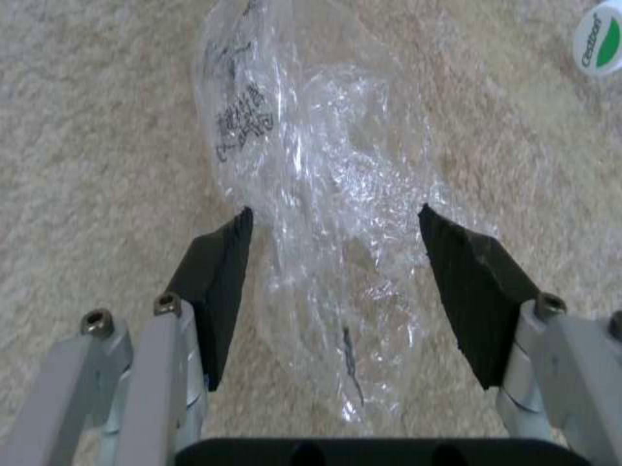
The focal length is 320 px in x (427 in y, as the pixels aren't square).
> What's the distance between the surface at (88, 120) and the surface at (537, 122), in cm?
Just about 25.6cm.
> Estimate depth: the surface at (537, 122). Answer in cm.
Depth: 20.0cm.
> depth of the surface at (534, 364)
Answer in cm.
That's 7.6cm.
> From the surface at (128, 244), how far is the surface at (534, 364), in cm?
They're about 14.9cm apart.
